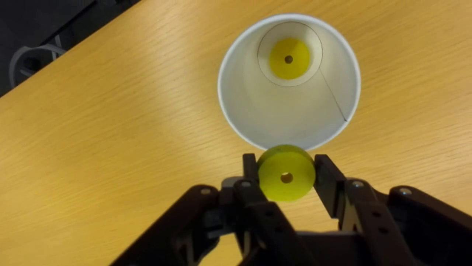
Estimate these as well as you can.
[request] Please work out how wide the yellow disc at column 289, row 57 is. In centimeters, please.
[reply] 3.8 cm.
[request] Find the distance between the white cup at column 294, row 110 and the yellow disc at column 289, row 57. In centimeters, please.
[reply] 5.6 cm.
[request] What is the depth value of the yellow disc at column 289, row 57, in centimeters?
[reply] 26.0 cm.
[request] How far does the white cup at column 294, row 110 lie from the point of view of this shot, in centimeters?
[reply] 23.9 cm.
